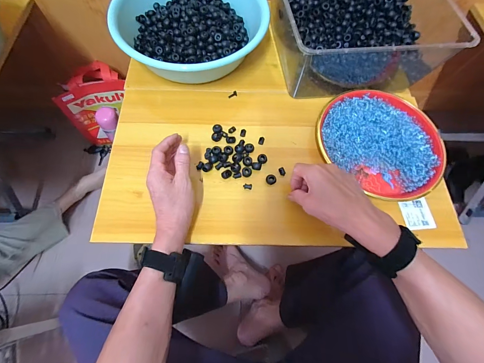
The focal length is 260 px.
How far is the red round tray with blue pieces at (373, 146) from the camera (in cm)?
47.9
